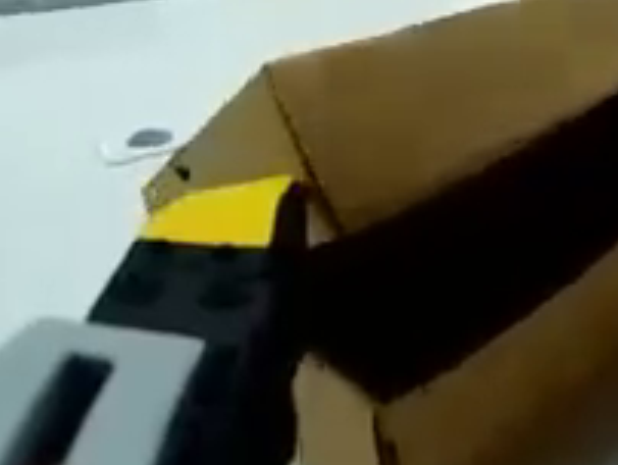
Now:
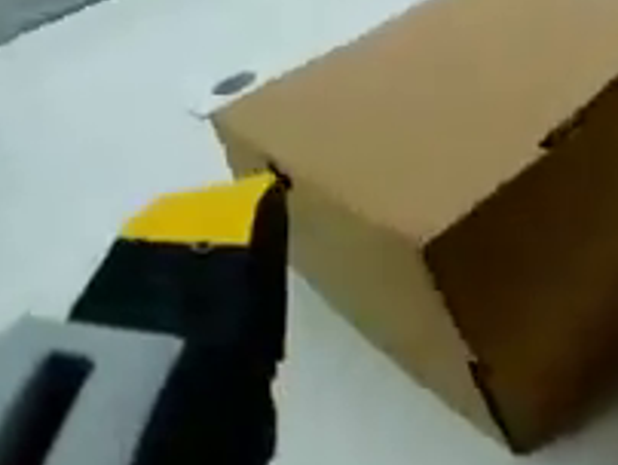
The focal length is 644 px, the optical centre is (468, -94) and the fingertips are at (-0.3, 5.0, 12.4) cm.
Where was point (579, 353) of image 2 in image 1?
[482, 448]
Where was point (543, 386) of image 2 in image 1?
out of view
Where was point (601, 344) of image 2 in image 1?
[506, 441]
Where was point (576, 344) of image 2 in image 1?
[484, 436]
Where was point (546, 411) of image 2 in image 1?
out of view
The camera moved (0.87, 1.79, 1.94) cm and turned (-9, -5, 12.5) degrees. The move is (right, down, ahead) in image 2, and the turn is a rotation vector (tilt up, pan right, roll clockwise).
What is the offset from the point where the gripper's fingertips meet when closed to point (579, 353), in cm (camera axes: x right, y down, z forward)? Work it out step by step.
Match in image 1: (482, 448)
Lens distortion: too large to triangulate
Depth by eye ≈ 16.0 cm
Right of the camera ≈ 3.4 cm
Down from the camera ≈ 13.7 cm
From the fingertips = (right, down, depth) − fingertips = (3.4, 13.7, 16.0) − (-0.3, 5.0, 12.4) = (3.7, 8.7, 3.6) cm
Would closing now pinch that exact spot? no
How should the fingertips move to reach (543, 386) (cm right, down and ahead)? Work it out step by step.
Match in image 1: out of view, so can't triangulate
Depth by eye ≈ 15.1 cm
Right of the camera ≈ 2.2 cm
Down from the camera ≈ 14.3 cm
From the fingertips = (right, down, depth) − fingertips = (2.2, 14.3, 15.1) − (-0.3, 5.0, 12.4) = (2.5, 9.3, 2.7) cm
Would closing now pinch that exact spot? no
